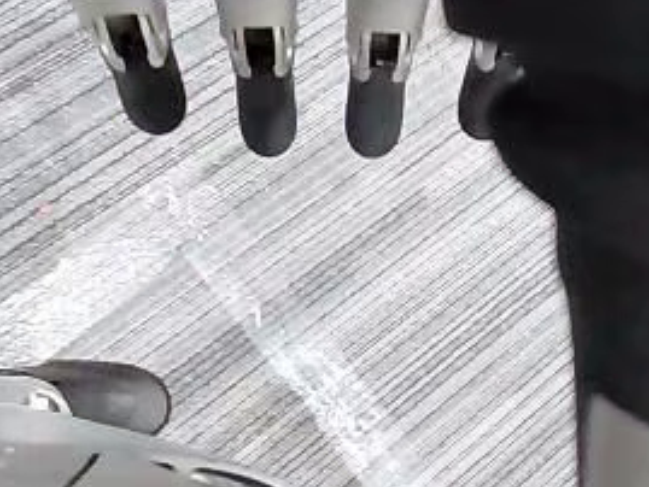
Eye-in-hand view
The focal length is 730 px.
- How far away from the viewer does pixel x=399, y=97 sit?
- about 0.204 meters
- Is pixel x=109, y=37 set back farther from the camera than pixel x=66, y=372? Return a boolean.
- false
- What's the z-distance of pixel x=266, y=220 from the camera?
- about 0.633 meters
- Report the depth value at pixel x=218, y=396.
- about 0.601 meters
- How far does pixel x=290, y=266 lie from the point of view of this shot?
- about 0.632 meters
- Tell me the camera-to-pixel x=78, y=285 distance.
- about 0.590 meters
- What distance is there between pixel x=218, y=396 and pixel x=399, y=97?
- about 0.444 meters
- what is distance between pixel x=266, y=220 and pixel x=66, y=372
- about 0.204 meters
